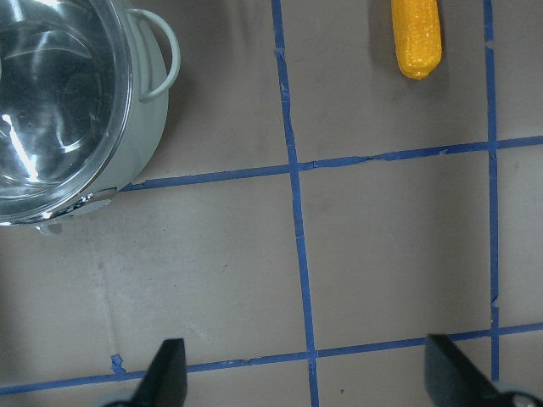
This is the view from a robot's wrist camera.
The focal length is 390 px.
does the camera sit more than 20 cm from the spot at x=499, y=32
yes
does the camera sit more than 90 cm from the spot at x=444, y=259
no
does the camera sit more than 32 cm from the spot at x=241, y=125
yes
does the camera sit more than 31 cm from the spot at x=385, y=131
yes
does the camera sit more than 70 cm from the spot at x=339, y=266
no
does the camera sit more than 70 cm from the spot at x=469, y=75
no
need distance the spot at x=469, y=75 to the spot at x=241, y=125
about 26.7 cm
